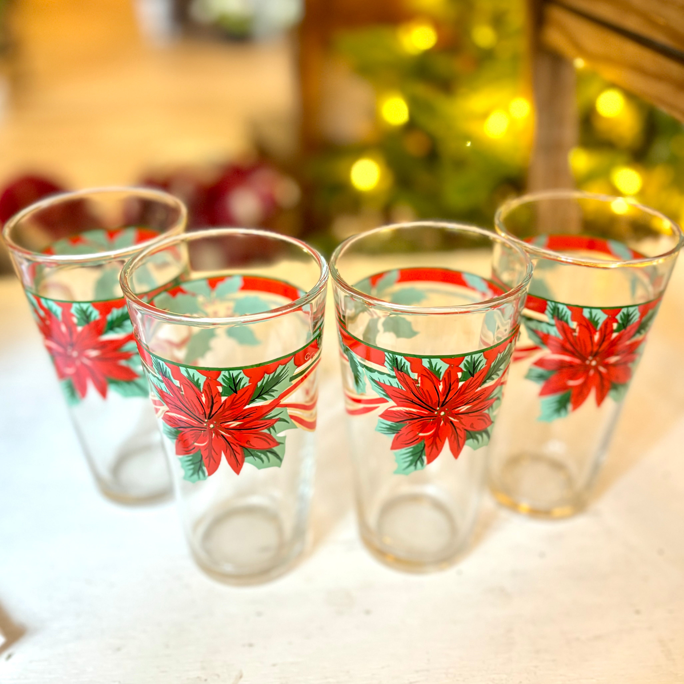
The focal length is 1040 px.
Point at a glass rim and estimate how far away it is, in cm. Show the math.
Pixel: (221, 319)
Edges: (119, 280), (326, 274)
Size in pixels = sqrt((326 - 119)^2 + (280 - 274)^2) = 207 px
Real size: about 6.7 cm
Distance = focal length * real size / size in pixels = 1040 * 6.7 / 207 = 33.7 cm
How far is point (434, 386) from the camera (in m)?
0.341
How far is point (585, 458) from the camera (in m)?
0.414
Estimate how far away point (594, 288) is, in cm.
39.7
